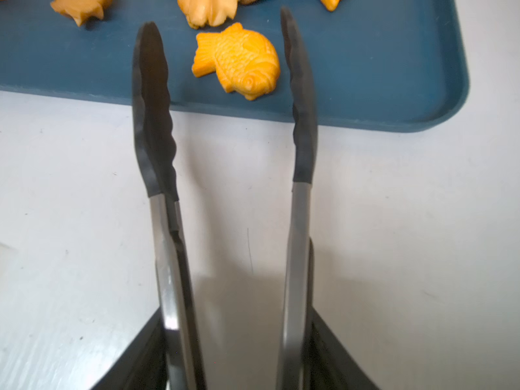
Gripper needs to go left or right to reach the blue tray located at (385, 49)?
right

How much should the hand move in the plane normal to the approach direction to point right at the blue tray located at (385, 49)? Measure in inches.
right: 4.2 inches, up: 4.0 inches

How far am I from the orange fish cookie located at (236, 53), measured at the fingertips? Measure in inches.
5.2 inches

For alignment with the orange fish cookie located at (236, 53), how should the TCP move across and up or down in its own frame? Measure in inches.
right: 0.1 inches, up: 3.9 inches

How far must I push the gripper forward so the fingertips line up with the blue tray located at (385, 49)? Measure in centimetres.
11.6 centimetres

